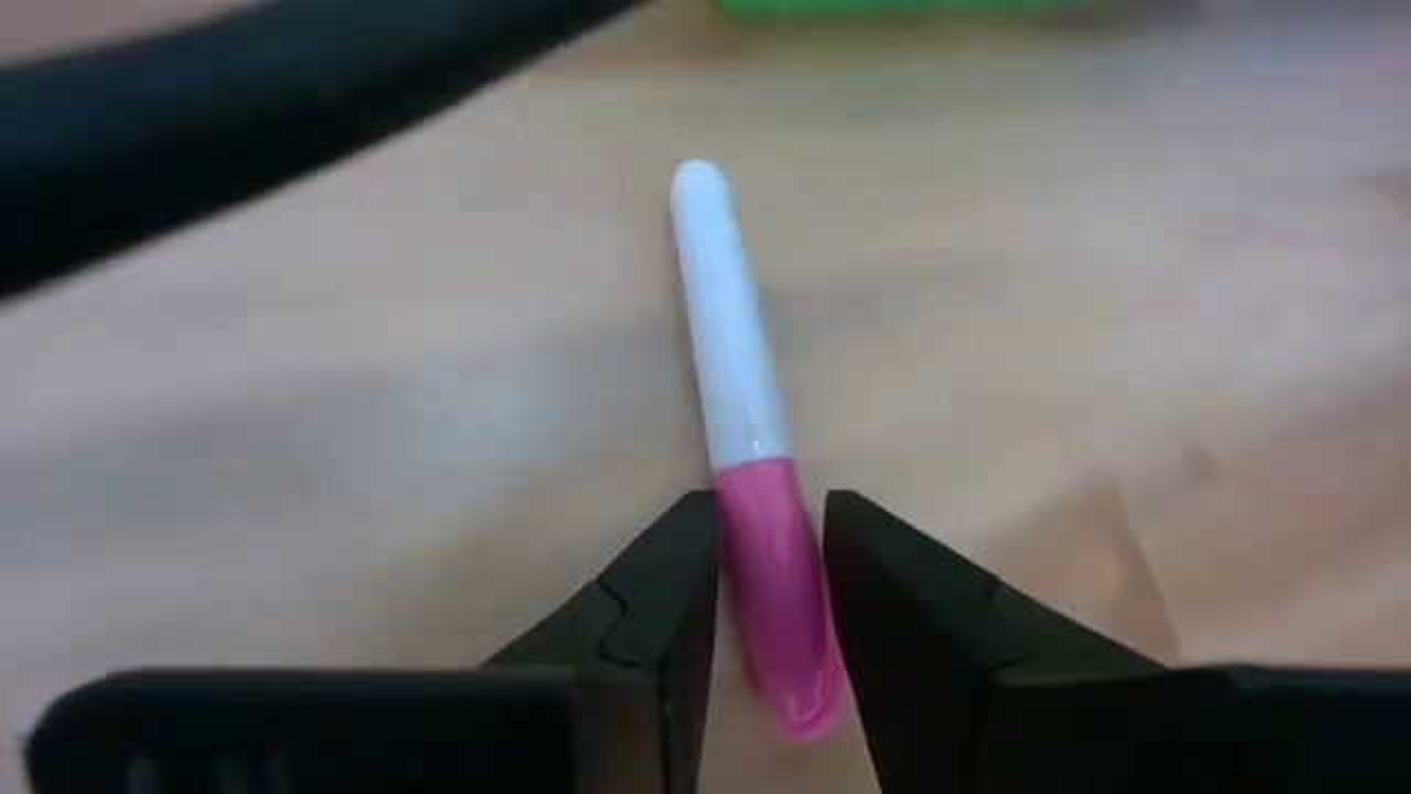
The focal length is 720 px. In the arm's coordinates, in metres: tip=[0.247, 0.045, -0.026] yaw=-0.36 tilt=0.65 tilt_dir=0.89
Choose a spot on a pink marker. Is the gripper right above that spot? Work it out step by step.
Pink marker: at (772, 548)
Where the gripper would land: (776, 528)
Offset right in the picture ≈ -0.006 m
Offset up in the picture ≈ -0.004 m
Picture right, in the arm's axes = (cos(yaw), sin(yaw)) = (cos(-0.36), sin(-0.36)) = (0.936, -0.352)
Picture up, in the arm's axes = (-sin(yaw), cos(yaw)) = (0.352, 0.936)
Move = offset right * picture right + offset up * picture up = -0.006 * (0.936, -0.352) + (-0.004) * (0.352, 0.936) = (-0.007, -0.002) m
Target = tip + move = (0.247, 0.045) + (-0.007, -0.002) = (0.240, 0.043) m
Length of the move = sqrt((-0.007)^2 + (-0.002)^2) = 0.007 m
Lined up (within 0.02 m)? 0.007 < 0.02, so yes
